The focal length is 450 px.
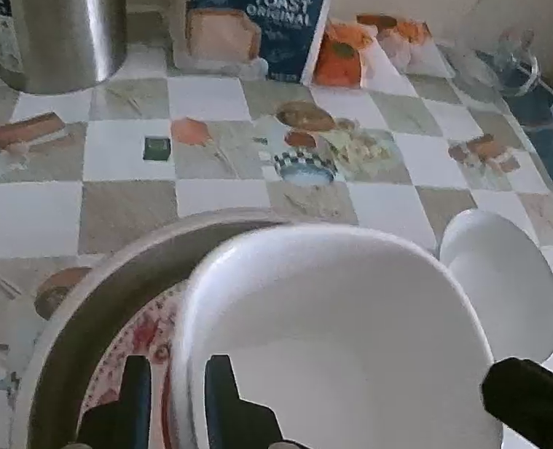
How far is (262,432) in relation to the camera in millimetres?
83

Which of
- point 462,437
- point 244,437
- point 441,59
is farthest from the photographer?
point 441,59

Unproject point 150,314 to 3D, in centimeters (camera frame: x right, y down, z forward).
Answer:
(-5.6, 4.1, 19.3)

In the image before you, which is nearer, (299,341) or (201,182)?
(299,341)

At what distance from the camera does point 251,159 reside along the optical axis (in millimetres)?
342

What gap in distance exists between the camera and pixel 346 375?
16.5cm

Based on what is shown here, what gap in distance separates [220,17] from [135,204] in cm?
17.4

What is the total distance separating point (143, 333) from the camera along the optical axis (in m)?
0.19

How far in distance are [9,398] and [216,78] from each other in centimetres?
31.3

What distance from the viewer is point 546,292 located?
0.28 meters

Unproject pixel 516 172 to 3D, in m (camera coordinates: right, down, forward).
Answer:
(0.261, -0.058, 0.431)

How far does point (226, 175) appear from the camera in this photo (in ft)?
1.07

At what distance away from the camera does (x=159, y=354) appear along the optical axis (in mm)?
196

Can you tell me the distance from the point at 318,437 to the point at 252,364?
0.04m

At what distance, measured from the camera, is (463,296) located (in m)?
0.15

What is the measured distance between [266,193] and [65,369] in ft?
0.65

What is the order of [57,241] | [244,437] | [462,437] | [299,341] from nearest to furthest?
[244,437], [462,437], [299,341], [57,241]

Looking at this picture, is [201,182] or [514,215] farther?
[514,215]

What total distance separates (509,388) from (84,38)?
1.196ft

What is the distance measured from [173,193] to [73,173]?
7.4 centimetres

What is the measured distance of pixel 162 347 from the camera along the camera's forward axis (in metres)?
0.20

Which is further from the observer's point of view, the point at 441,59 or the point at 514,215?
the point at 441,59

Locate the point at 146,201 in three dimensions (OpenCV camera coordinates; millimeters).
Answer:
(-88, -16, 296)
